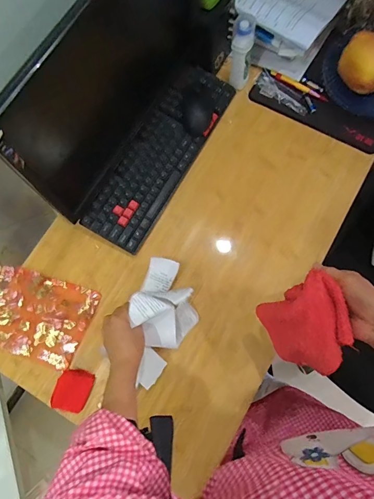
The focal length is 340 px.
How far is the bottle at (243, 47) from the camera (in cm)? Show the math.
Opposite edges: (246, 14), (236, 90)
Actual span across the view ≈ 15.5 cm
Span in the image = √((246 - 236)² + (90 - 14)²) = 77 px
Distance from the camera = focal length × actual span / span in the image = 340 × 15.5 / 77 = 68.4 cm
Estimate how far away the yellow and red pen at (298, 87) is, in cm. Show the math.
Opposite edges: (271, 75), (326, 98)
Actual span across the view ≈ 13.0 cm
Span in the image = √((326 - 271)² + (98 - 75)²) = 60 px
Distance from the camera = focal length × actual span / span in the image = 340 × 13.0 / 60 = 73.7 cm
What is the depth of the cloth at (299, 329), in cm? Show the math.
Opposite edges: (287, 290), (338, 368)
Actual span across the view ≈ 12.6 cm
Span in the image = √((338 - 287)² + (368 - 290)²) = 93 px
Distance from the camera = focal length × actual span / span in the image = 340 × 12.6 / 93 = 46.1 cm
